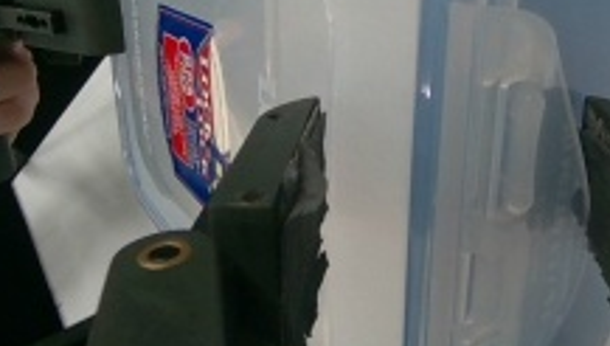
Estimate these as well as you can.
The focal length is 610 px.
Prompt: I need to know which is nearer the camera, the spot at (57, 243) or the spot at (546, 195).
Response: the spot at (546, 195)

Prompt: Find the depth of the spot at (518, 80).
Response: 80 mm

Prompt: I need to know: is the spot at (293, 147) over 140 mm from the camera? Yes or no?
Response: no

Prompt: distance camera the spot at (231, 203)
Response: 72 mm

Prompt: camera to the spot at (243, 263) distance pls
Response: 74 mm

